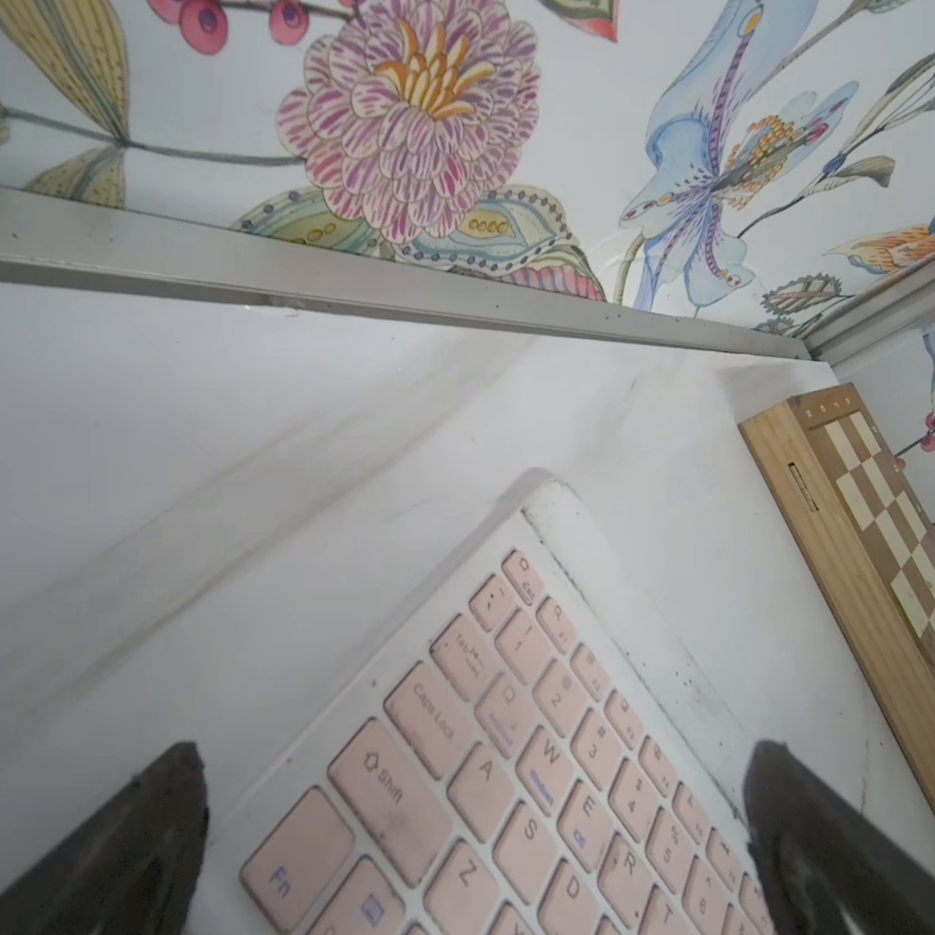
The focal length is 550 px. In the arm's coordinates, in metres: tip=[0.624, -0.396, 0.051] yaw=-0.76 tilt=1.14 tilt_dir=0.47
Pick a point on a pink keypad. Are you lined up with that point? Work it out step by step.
Pink keypad: pixel (549, 794)
Going straight down, the gripper lands at: (385, 786)
Error right in the picture ≈ 0.046 m
Error up in the picture ≈ 0.000 m
Picture right, in the arm's axes = (cos(yaw), sin(yaw)) = (cos(-0.76), sin(-0.76)) = (0.725, -0.689)
Picture up, in the arm's axes = (-sin(yaw), cos(yaw)) = (0.689, 0.725)
Move = error right · picture right + error up · picture up = 0.046 · (0.725, -0.689) + 0.000 · (0.689, 0.725) = (0.033, -0.032) m
Target = tip + move = (0.624, -0.396) + (0.033, -0.032) = (0.657, -0.428) m
Length of the move = √(0.033² + (-0.032)²) = 0.046 m
Lined up (within 0.02 m)? 0.046 ≥ 0.02, so no
